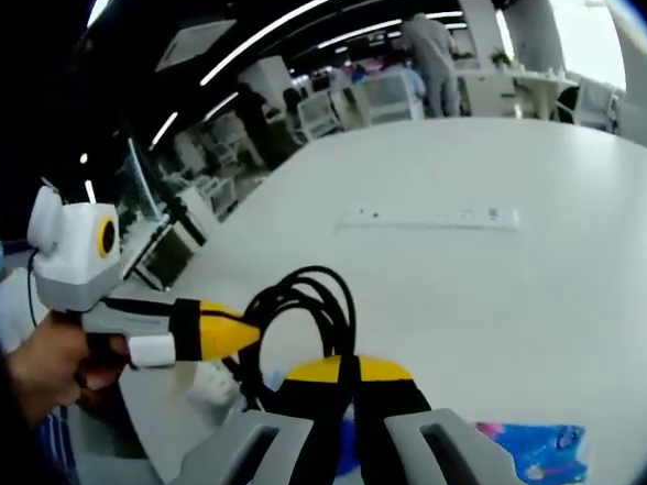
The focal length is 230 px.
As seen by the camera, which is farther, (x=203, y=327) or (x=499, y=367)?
(x=499, y=367)

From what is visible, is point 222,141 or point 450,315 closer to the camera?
point 450,315

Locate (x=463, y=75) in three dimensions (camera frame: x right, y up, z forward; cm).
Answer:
(148.9, 191.6, 173.8)

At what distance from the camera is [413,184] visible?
0.420 m

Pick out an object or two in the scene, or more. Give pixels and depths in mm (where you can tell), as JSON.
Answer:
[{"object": "blue packet", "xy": [533, 448]}, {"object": "white power strip", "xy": [428, 218], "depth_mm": 333}]

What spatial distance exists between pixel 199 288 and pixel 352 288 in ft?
1.187

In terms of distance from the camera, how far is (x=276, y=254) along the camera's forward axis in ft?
1.398

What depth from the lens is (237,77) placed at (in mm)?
3650

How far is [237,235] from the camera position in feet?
1.870

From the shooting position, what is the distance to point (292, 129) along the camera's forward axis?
105.58 inches

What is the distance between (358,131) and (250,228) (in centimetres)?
60.2

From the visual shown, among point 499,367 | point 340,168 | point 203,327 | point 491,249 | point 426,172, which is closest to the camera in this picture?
point 203,327

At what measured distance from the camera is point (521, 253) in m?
0.215

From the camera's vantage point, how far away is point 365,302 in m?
0.272

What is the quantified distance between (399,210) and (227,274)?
1.177 feet

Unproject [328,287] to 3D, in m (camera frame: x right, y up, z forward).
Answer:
(0.006, -0.062, 0.315)

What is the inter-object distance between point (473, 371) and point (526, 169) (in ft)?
1.337

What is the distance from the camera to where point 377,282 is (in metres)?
0.287
